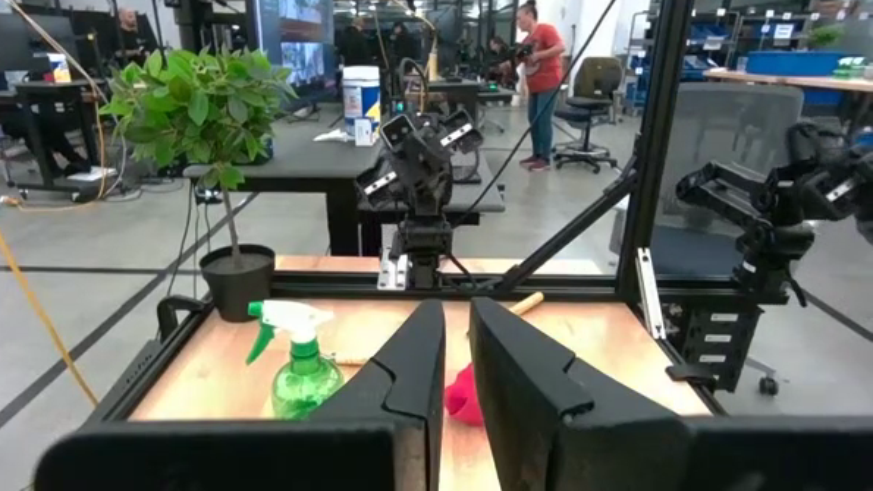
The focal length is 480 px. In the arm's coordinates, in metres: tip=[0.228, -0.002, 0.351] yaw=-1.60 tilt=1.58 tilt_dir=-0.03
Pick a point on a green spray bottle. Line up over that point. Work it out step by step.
Green spray bottle: pixel (307, 381)
Going straight down, the gripper lands: below the image
Error right in the image ≈ -0.120 m
Error up in the image ≈ 0.329 m
Image right, in the arm's axes = (cos(yaw), sin(yaw)) = (cos(-1.60), sin(-1.60)) = (-0.029, -1.000)
Image up, in the arm's axes = (-sin(yaw), cos(yaw)) = (1.000, -0.029)
Move = error right × image right + error up × image up = -0.120 × (-0.029, -1.000) + 0.329 × (1.000, -0.029) = (0.332, 0.110) m
Goal = tip + move = (0.228, -0.002) + (0.332, 0.110) = (0.560, 0.108) m
Distance to move = √(0.332² + 0.110²) = 0.350 m
Already lined up (within 0.02 m)? 0.350 ≥ 0.02, so no
